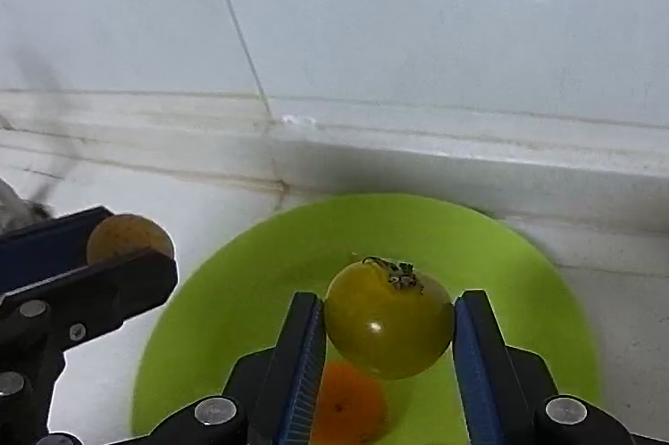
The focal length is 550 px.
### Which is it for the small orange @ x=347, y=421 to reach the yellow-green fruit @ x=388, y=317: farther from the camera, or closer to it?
closer

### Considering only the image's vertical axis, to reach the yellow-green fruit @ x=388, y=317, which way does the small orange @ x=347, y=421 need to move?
up

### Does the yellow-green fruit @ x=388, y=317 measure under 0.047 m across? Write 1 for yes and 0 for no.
1

